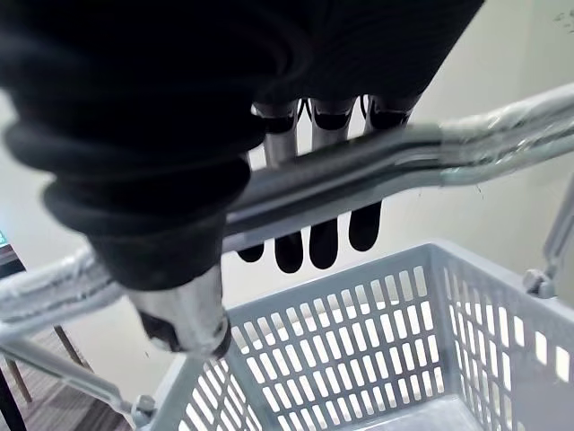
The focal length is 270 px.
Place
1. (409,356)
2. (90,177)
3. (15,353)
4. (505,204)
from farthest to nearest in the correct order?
(505,204) → (409,356) → (15,353) → (90,177)

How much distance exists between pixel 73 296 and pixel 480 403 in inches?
13.11

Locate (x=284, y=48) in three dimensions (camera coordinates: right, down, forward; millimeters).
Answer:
(1, -34, 52)

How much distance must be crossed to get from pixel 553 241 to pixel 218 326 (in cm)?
18.0

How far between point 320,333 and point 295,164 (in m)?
0.231

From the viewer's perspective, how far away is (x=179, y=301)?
7.6 centimetres

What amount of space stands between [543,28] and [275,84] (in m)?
0.548

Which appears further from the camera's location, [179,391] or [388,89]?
[179,391]

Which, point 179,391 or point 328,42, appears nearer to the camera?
point 328,42

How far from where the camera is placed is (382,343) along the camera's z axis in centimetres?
28.9

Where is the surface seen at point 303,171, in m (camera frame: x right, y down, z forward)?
(0.009, -0.021, 0.102)

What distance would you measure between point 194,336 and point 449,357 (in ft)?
0.983

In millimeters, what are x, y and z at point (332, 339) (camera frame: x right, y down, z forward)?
(61, 131, 312)

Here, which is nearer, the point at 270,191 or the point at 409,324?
the point at 270,191

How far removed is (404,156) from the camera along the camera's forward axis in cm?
10.2

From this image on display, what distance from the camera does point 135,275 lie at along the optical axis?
6.8cm

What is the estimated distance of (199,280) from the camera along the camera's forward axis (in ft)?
0.243

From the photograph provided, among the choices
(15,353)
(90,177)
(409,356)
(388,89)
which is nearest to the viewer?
(90,177)

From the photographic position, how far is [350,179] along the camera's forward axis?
0.103 metres

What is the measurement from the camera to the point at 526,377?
182 mm

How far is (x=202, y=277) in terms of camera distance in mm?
74

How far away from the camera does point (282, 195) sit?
0.336 ft

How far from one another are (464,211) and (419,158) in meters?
0.454
